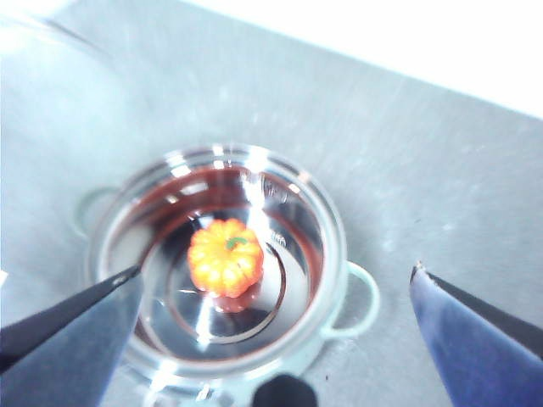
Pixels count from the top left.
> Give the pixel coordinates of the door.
I can't tell, because I don't see any door.
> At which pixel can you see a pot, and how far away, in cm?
<334, 246>, 35.4 cm
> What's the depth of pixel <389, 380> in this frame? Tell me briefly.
About 41.4 cm.
